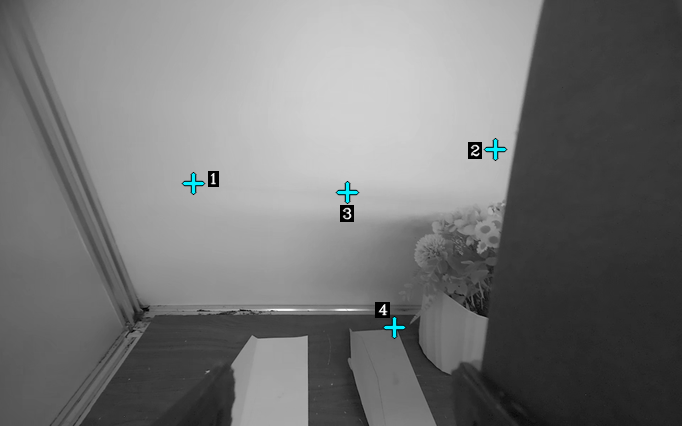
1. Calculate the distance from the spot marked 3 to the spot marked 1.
~29.4 centimeters
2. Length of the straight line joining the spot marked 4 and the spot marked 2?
~42.8 centimeters
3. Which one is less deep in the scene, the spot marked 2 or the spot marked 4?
The spot marked 2
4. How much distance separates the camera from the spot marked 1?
~44.8 centimeters
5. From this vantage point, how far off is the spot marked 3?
~48.9 centimeters
